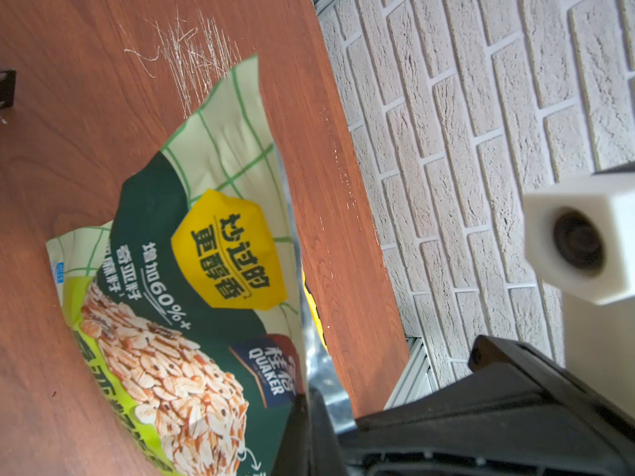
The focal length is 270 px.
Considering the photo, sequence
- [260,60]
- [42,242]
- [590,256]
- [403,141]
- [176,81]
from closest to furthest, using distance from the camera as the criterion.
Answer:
[590,256] → [42,242] → [176,81] → [260,60] → [403,141]

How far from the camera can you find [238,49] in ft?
1.261

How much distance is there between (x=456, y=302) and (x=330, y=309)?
32.0 centimetres

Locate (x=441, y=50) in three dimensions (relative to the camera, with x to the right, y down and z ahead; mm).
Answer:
(219, -308, 500)

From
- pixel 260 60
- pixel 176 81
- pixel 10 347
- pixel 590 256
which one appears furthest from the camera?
pixel 260 60

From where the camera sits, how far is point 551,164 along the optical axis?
45.0 centimetres

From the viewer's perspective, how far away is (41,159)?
19.9cm

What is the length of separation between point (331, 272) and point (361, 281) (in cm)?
9.3

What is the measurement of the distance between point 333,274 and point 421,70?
39.2 centimetres

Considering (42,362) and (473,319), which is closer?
(42,362)

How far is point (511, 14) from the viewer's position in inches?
17.23

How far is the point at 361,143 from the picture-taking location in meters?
0.625

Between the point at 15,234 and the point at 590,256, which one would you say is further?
the point at 15,234

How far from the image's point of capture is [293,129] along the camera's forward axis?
45.6 centimetres

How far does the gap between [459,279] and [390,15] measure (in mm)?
502

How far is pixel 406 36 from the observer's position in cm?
52.6

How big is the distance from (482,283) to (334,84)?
484 millimetres

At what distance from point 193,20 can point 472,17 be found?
1.415 ft

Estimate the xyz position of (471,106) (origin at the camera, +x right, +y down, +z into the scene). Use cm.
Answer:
(26.8, -21.5, 49.3)

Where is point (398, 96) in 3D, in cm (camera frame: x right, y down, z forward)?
(16.1, -26.3, 55.8)

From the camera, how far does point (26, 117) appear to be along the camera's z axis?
7.79 inches

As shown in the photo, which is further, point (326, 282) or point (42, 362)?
point (326, 282)

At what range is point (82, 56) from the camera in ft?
0.765
